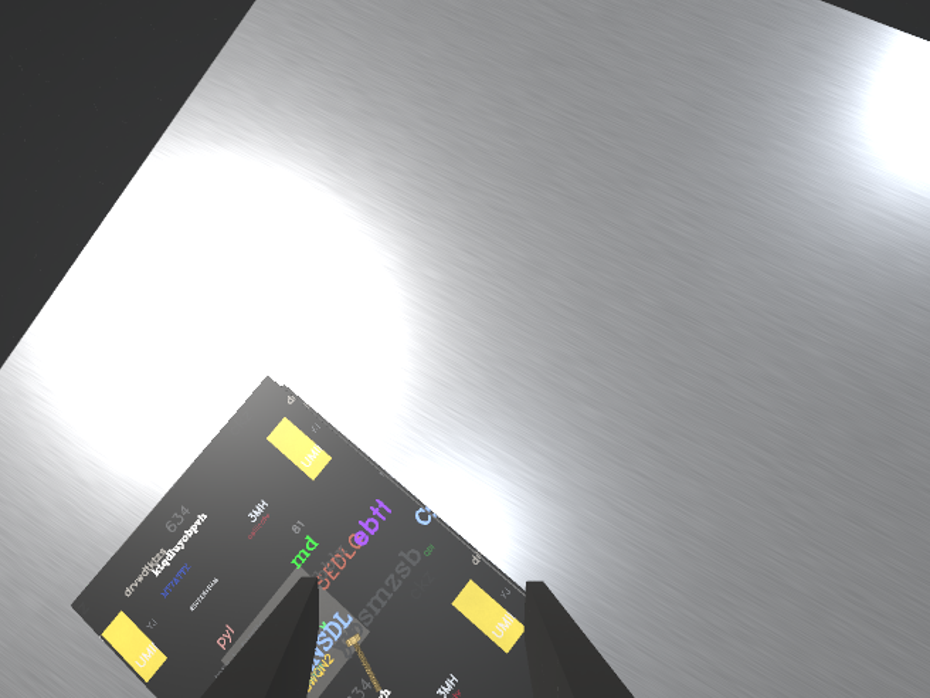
Which way must you shift to be aligned with the bolt: left or right?
For the bolt, it's left.
teleop check: sideways distance from claw to the book?
Around 2.7 inches to the left.
How far are the pincers' tips from the spot at pixel <710, 478>?
About 12.6 inches.
Sideways move to line up with the spot at pixel <743, 48>, please.
7.7 inches to the right, roughly.
